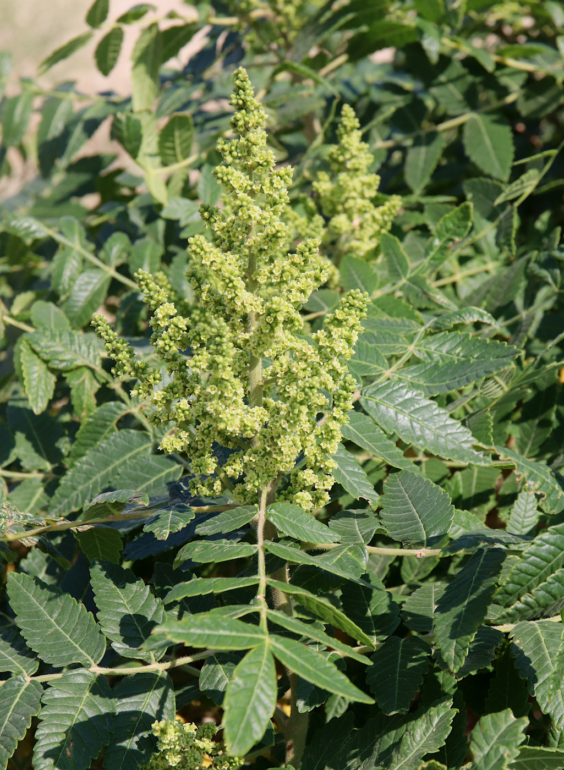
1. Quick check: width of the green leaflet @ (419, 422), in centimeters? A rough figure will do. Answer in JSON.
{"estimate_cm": 2}
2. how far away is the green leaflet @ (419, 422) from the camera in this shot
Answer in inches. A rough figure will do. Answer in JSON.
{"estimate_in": 16}
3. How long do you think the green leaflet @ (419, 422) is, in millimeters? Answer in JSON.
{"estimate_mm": 55}
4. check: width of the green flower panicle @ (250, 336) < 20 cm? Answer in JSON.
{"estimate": true}
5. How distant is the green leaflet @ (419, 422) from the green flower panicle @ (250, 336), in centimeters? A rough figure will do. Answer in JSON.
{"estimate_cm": 8}
